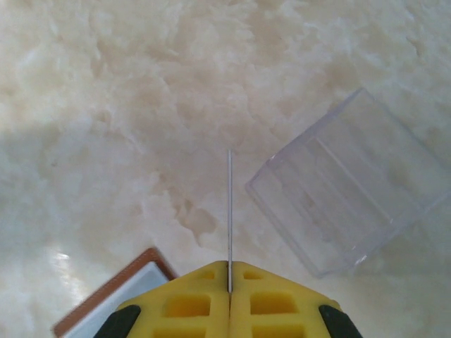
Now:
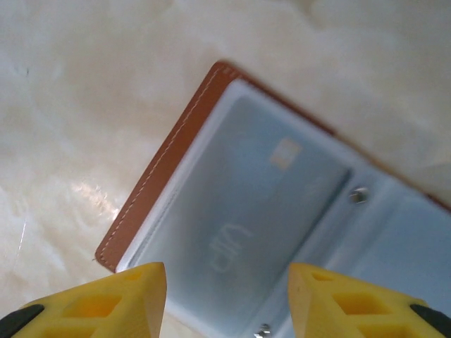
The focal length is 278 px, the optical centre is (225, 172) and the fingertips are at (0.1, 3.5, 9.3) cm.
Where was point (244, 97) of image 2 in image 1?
[152, 271]
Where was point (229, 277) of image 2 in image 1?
out of view
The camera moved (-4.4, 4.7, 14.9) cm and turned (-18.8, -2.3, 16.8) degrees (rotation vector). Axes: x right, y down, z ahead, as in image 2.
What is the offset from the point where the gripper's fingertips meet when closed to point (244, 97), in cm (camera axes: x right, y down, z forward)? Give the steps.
Match in image 1: (152, 271)
Lens distortion: small
Without the rotation = (152, 271) rotated by (18.8, 2.3, -16.8) degrees = (185, 190)
Parallax in y = 190 − 97 = 93 px
Pixels from centre = 190 − 172 = 18 px
Depth = (focal length × move down − pixels from centre × move ahead) ÷ parallax = (278 × 4.7 − 18 × 14.9) ÷ 93 = (1306.6 − 268.2) ÷ 93 = 1038.4 ÷ 93 = 11.2 cm
Right of the camera = (x − centre x) × depth ÷ focal length = (244 − 225) × 11.2 ÷ 278 = 0.8 cm
Down from the camera = (y − centre y) × depth ÷ focal length = (97 − 172) × 11.2 ÷ 278 = -3.0 cm
From the fingertips = (right, down, depth) − fingertips = (0.8, -3.0, 11.2) − (0.1, 3.5, 9.3) = (0.7, -6.5, 1.9) cm
If I closed now, would that point be between the fingertips? no
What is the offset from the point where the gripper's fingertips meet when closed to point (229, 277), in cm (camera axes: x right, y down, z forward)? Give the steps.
Match in image 1: out of view, so can't triangulate
Estimated depth ≈ 11.5 cm
Right of the camera = (x − centre x) × depth ÷ focal length = (229 − 225) × 11.5 ÷ 278 = 0.2 cm
Down from the camera = (y − centre y) × depth ÷ focal length = (277 − 172) × 11.5 ÷ 278 = 4.3 cm
From the fingertips = (right, down, depth) − fingertips = (0.2, 4.3, 11.5) − (0.1, 3.5, 9.3) = (0.1, 0.8, 2.2) cm
If I closed now, would that point be between the fingertips? no
